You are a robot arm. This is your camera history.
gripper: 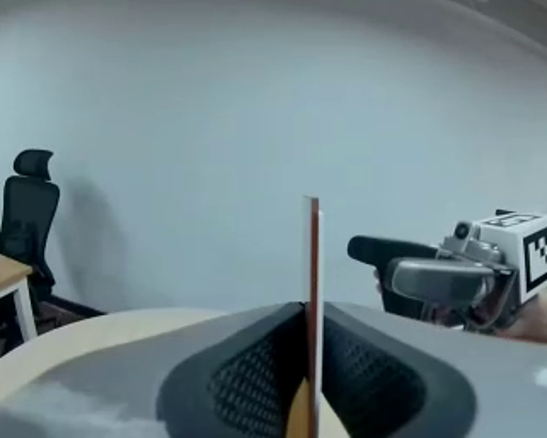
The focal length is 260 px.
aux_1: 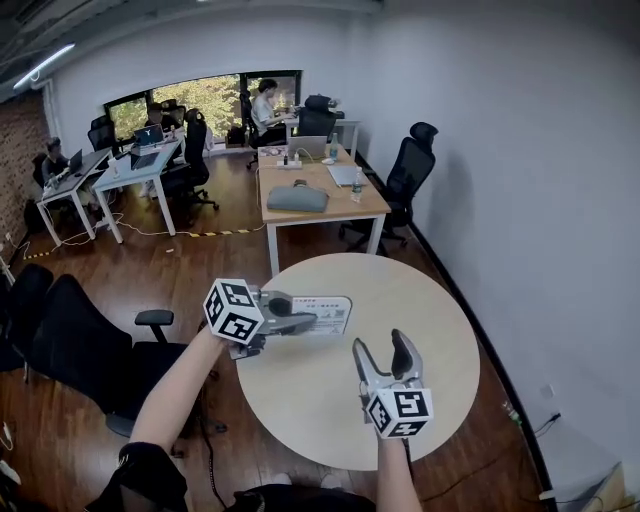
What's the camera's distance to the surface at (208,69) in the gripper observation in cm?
About 134 cm.

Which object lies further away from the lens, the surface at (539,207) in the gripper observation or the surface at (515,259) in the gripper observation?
The surface at (539,207) in the gripper observation.

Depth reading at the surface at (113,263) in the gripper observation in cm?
About 163 cm.

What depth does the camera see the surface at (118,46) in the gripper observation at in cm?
About 131 cm.

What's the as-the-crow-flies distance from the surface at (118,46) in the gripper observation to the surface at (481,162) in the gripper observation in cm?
About 257 cm.

